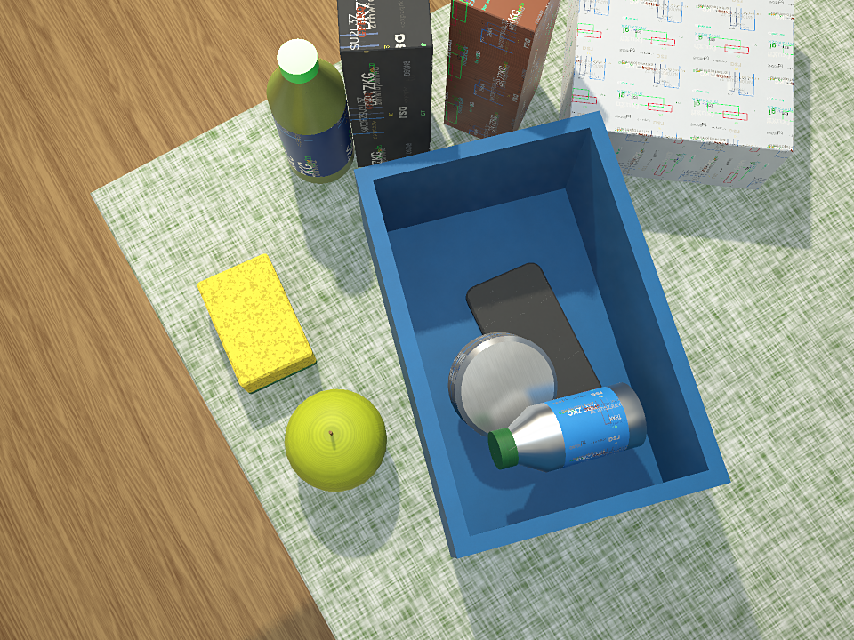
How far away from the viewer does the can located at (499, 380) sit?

67.8 cm

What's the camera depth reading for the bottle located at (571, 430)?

63.9 cm

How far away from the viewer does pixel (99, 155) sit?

158.0 cm

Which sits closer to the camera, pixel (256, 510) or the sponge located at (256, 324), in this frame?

the sponge located at (256, 324)

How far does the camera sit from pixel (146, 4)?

166.4 cm

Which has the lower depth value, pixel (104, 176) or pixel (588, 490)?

pixel (588, 490)

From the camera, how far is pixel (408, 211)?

73.8 cm

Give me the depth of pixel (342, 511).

71.0 cm

